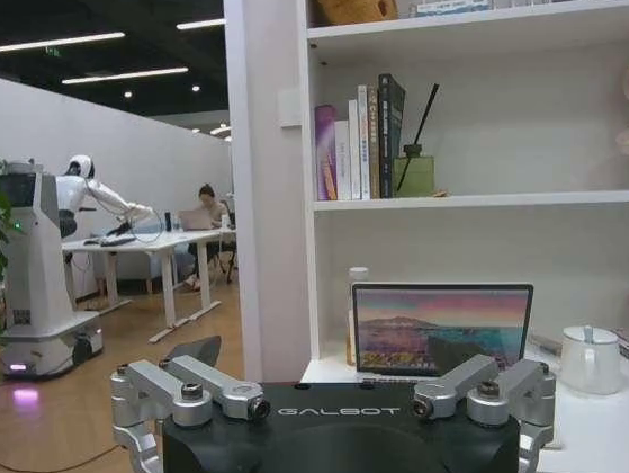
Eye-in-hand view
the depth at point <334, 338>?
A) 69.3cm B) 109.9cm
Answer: B) 109.9cm
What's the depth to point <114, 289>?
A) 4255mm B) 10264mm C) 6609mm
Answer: A) 4255mm
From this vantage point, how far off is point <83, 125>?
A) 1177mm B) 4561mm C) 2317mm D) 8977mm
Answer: B) 4561mm
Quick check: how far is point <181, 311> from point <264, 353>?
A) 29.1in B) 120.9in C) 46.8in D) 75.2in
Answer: B) 120.9in
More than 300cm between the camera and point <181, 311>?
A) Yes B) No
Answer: A) Yes
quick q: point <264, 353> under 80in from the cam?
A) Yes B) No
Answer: A) Yes
